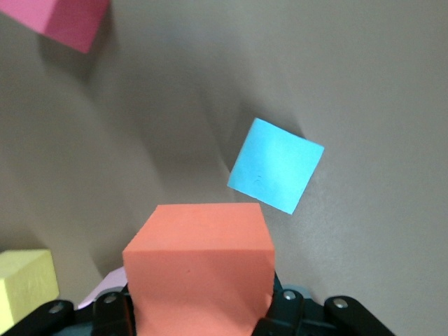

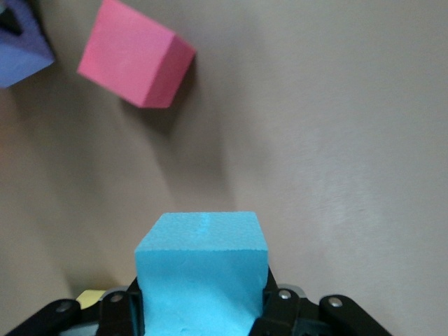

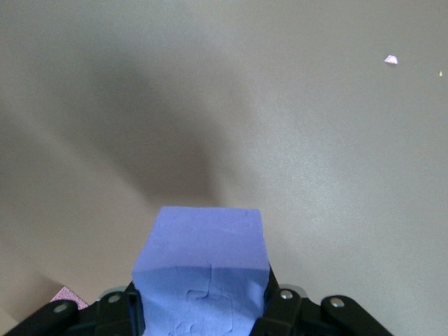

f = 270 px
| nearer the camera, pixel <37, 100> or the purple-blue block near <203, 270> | The purple-blue block near <203, 270>. |
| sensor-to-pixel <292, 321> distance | 9.3cm. |
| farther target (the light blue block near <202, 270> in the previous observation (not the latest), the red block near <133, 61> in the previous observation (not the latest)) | The red block. |
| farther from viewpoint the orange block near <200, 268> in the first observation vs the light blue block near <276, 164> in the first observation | The light blue block. |
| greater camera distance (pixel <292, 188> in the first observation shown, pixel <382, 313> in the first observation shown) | Pixel <382, 313> in the first observation shown. |
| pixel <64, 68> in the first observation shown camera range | 27.7cm. |
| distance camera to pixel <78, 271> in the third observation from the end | 31.3cm. |
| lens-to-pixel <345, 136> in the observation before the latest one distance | 24.8cm. |
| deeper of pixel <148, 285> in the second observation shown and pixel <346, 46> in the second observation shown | Pixel <346, 46> in the second observation shown. |
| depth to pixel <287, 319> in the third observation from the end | 9.3cm. |
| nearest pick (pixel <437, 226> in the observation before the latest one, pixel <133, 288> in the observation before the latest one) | Pixel <133, 288> in the observation before the latest one. |
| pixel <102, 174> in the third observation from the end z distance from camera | 29.2cm. |
